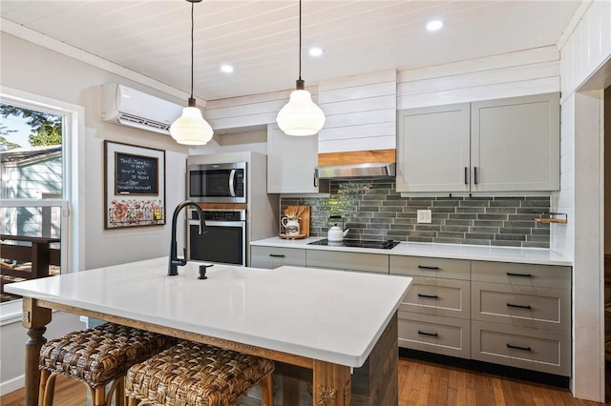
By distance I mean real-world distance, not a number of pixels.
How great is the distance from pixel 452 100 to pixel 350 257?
1590 millimetres

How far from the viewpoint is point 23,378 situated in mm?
2412

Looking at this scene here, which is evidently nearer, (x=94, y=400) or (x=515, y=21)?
(x=94, y=400)

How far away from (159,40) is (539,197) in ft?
10.7

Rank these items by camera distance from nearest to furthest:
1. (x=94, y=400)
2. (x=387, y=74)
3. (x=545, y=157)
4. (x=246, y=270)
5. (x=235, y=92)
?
(x=94, y=400) → (x=246, y=270) → (x=545, y=157) → (x=387, y=74) → (x=235, y=92)

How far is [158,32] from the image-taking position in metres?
2.42

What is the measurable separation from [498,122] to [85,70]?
10.9ft

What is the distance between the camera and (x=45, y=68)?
2490 mm

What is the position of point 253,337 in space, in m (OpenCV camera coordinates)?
(-0.16, 0.42, 1.07)

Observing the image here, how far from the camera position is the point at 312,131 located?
68.9 inches

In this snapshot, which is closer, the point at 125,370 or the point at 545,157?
the point at 125,370

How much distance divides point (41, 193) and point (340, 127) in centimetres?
249

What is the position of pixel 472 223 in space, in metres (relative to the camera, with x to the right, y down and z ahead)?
(1.50, 0.18, 3.10)

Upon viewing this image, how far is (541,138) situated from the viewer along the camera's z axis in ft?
8.57

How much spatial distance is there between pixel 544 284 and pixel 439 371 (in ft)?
3.29

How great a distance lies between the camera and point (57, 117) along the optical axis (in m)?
2.67

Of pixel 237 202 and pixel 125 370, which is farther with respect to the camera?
pixel 237 202

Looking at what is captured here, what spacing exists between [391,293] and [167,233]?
2.69 metres

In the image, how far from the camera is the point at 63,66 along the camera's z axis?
8.53 ft

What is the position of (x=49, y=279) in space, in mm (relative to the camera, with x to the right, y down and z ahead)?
(-1341, 402, 1807)

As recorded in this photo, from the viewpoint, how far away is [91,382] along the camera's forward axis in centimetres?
137

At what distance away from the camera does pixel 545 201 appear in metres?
2.86

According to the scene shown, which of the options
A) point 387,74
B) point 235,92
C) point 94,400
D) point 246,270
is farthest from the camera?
point 235,92
